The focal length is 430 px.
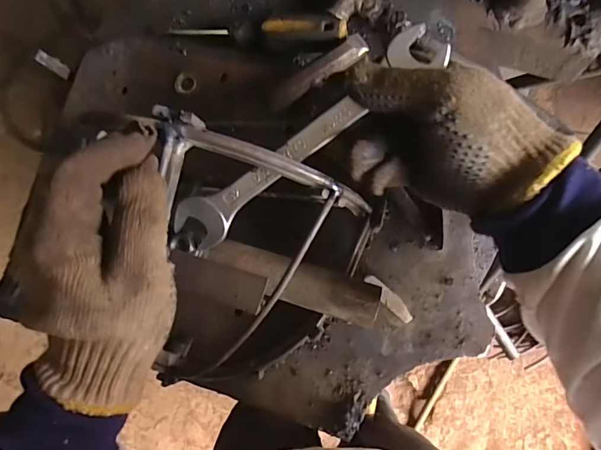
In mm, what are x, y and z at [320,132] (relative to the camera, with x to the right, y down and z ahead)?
(13, -61, 288)

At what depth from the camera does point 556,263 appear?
0.239 m

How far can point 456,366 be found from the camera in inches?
43.70

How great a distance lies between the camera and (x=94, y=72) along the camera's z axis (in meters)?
0.404

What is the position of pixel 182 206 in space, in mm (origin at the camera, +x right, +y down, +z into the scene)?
(-86, -13, 317)

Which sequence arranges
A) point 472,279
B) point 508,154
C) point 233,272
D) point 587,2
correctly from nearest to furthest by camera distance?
1. point 508,154
2. point 233,272
3. point 472,279
4. point 587,2

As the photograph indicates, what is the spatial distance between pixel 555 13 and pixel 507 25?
0.043 metres

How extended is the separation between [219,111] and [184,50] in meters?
0.082

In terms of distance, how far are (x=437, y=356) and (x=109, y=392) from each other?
0.794ft

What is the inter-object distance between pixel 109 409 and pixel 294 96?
10.78 inches

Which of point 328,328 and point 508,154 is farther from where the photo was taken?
point 328,328

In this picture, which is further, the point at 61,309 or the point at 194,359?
the point at 194,359

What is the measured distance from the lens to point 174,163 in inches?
10.54

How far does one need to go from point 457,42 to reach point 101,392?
1.273 feet

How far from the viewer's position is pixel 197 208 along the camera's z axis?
31.6 cm

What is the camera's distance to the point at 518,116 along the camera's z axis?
24.1cm

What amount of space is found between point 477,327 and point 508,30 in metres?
0.266

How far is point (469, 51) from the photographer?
38.5cm

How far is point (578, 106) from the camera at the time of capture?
3.546ft

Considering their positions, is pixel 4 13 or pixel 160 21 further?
pixel 4 13

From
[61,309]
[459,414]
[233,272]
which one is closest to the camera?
[61,309]

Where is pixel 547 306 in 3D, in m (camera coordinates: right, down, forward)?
(0.146, 0.048, 0.255)

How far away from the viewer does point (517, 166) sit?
9.62 inches
